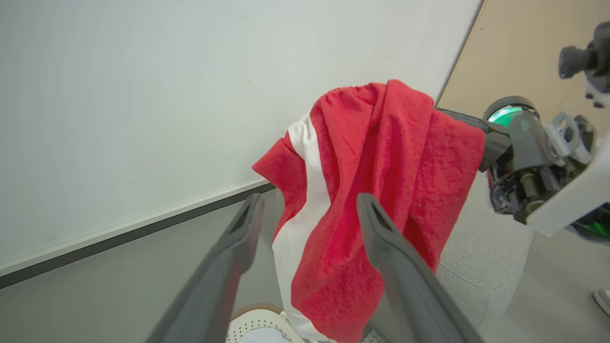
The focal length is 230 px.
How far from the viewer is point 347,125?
172mm

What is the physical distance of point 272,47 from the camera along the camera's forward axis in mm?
660

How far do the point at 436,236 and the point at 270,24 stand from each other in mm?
677

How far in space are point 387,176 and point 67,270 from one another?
86.1 cm

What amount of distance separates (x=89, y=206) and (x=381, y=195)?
720 mm

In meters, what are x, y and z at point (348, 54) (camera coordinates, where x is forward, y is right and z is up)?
(0.857, 0.159, 0.472)

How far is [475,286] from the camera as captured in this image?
384mm

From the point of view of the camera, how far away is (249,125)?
75.0cm

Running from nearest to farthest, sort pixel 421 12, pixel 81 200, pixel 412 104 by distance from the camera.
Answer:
pixel 412 104, pixel 81 200, pixel 421 12

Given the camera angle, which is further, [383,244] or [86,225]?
[86,225]

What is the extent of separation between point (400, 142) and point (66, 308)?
0.811 meters

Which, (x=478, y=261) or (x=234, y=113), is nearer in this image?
(x=478, y=261)

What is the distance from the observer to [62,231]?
551 millimetres

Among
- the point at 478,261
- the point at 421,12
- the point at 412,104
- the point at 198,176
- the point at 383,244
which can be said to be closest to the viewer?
the point at 383,244

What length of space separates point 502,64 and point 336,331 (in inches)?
60.13

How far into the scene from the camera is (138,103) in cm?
52.4

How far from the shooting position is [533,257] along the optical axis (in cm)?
77.7

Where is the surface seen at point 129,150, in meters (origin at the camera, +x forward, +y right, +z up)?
(0.562, -0.433, 0.077)

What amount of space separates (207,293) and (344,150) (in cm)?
12.5

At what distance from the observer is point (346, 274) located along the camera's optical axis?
17.3cm

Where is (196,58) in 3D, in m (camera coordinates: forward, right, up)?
(0.553, -0.263, 0.297)

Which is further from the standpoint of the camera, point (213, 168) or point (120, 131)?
point (213, 168)

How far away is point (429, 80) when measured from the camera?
4.527 ft
